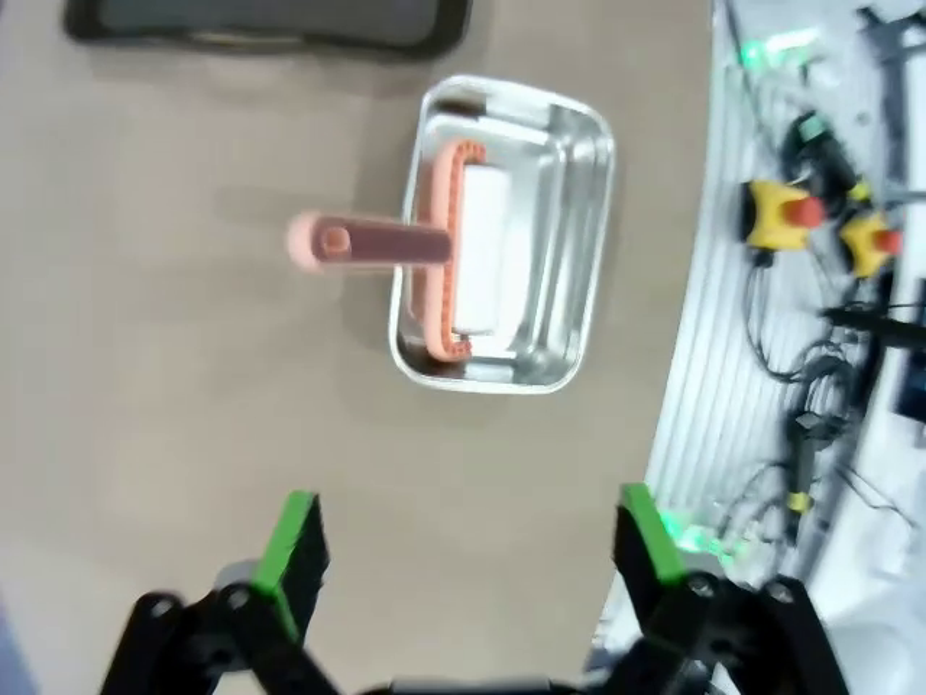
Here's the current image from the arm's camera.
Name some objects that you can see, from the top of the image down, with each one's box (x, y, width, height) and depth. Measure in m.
1. silver metal tray: [389, 75, 226, 319]; 0.355 m
2. white rectangular block: [453, 165, 58, 171]; 0.308 m
3. pink brush: [288, 213, 165, 59]; 0.210 m

